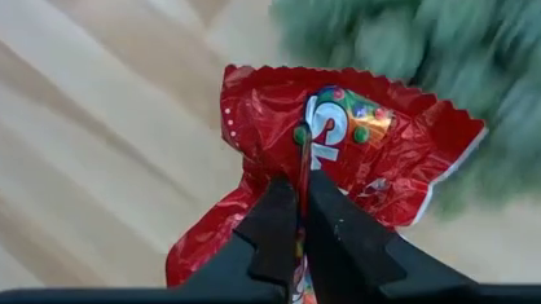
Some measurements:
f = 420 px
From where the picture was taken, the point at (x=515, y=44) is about 119 millimeters away.
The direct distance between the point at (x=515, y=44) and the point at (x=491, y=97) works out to 16 millimeters.
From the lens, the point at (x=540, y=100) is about 121 millimeters away.
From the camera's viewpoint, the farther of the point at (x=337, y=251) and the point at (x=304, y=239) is the point at (x=304, y=239).
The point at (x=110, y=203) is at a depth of 296 millimeters.
